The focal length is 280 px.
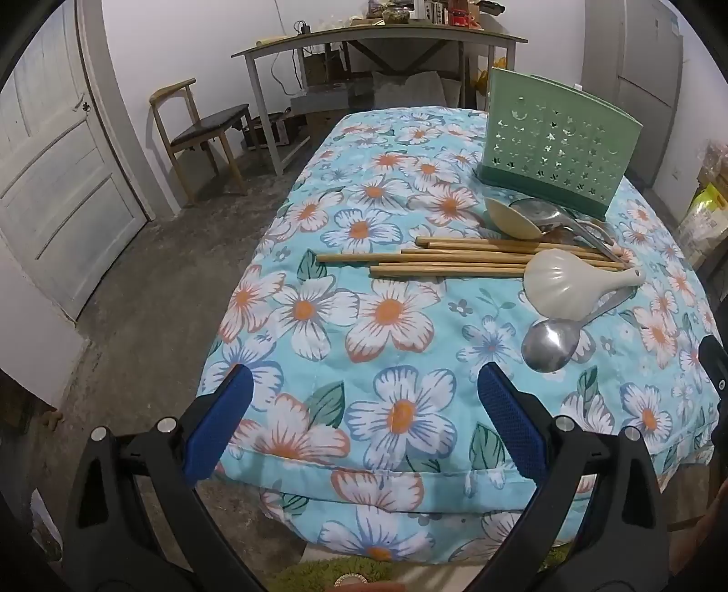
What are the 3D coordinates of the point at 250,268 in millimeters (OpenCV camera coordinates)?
(-105, -19, 238)

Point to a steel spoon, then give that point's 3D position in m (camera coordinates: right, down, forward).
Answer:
[548, 348], at (0.124, 0.040, 0.158)

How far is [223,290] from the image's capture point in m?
0.887

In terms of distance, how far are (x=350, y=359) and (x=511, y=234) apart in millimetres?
171

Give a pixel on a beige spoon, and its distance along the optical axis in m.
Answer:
(511,218), 0.204 m

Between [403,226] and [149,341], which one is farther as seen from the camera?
[149,341]

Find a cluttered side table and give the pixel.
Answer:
(377, 33)

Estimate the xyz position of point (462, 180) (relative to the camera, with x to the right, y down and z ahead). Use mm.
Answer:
(104, -117, 272)

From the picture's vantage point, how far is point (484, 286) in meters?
0.195

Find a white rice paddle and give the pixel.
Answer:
[564, 282]

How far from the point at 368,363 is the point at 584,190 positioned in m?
0.311

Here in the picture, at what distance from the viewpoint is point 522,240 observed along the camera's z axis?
0.723 ft

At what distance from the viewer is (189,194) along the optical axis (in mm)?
1240

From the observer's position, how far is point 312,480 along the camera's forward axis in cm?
13.3

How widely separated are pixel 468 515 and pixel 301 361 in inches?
5.52

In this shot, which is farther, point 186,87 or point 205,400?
point 186,87

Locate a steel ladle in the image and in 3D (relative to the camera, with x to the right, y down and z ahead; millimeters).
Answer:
(541, 216), at (162, -67, 215)

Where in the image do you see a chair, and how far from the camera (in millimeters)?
[200,131], 980 millimeters

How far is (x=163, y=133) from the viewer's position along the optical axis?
0.923 metres

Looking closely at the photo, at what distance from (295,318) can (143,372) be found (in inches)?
35.60

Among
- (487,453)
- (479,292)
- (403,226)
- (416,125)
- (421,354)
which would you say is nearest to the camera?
(487,453)

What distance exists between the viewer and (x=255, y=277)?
0.732 feet

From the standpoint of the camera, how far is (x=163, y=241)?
1137mm
